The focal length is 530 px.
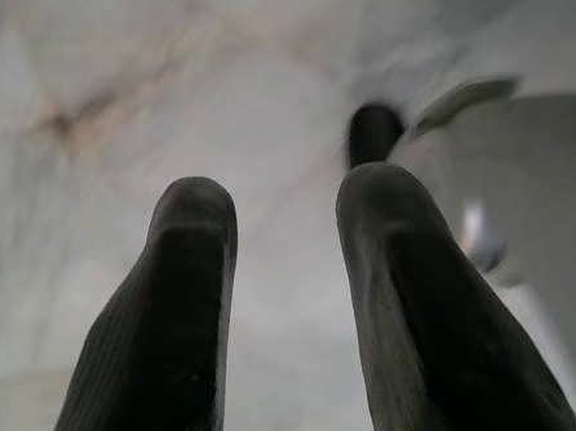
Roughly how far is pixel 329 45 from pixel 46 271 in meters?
0.45

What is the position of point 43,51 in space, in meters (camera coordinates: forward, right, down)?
(0.590, -0.291, -0.195)

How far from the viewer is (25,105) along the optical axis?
60.6 centimetres

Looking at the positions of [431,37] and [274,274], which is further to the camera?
[274,274]

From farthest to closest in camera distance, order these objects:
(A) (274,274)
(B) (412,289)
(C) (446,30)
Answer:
(A) (274,274), (C) (446,30), (B) (412,289)

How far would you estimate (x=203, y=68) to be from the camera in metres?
0.58

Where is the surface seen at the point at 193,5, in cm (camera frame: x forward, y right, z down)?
(56.7, -10.6, -23.6)

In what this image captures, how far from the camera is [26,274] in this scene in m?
0.65

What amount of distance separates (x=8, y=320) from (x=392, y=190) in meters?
0.71

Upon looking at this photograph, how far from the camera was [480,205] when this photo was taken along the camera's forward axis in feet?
0.71

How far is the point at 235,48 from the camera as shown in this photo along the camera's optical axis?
57.4 centimetres

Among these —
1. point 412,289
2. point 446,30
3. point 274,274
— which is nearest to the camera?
point 412,289

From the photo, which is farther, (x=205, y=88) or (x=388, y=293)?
(x=205, y=88)

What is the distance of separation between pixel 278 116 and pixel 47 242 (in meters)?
0.33

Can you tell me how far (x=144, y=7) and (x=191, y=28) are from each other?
60 millimetres

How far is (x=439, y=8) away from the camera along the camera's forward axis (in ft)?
1.81

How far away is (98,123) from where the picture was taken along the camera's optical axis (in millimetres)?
605

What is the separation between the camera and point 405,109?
22.76 inches

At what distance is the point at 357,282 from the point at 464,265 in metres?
0.02

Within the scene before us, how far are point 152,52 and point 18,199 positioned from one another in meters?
0.25

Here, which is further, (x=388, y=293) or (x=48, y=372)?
(x=48, y=372)

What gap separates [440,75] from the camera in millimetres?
568

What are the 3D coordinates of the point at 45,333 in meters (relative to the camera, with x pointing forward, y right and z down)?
(0.671, -0.316, 0.154)
